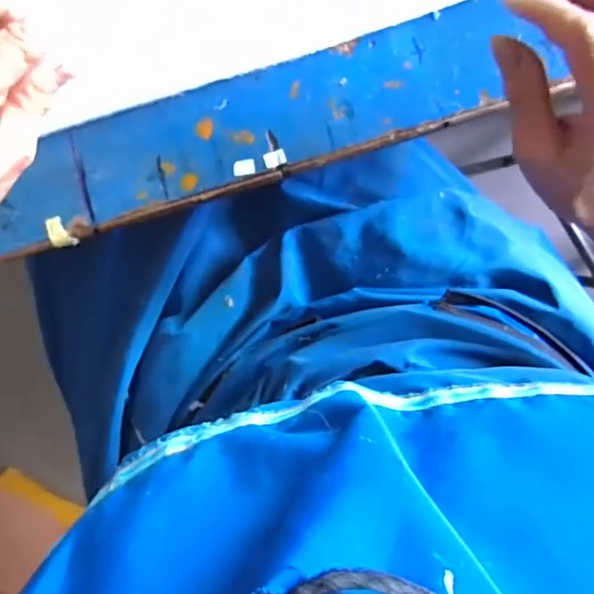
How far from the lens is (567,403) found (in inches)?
8.56

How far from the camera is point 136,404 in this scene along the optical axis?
1.276 ft

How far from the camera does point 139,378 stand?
0.389 meters

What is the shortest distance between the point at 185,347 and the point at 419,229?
17.6 centimetres

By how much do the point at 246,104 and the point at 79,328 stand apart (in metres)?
0.211

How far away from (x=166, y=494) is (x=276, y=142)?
0.642ft

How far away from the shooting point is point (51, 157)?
0.326 meters

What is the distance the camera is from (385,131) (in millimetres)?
321

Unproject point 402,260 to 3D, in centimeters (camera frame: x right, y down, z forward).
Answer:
(7.2, -2.8, 38.0)

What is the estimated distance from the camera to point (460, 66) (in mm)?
314

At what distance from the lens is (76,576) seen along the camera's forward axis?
0.688 feet

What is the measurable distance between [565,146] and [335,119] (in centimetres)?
12.6

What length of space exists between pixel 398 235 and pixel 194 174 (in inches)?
5.63

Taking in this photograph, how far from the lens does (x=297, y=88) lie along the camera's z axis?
31.7 centimetres

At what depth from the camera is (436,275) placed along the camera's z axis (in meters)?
0.382

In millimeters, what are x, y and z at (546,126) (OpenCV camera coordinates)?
(119, -83, 258)

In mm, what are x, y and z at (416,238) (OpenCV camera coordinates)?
(82, -43, 379)
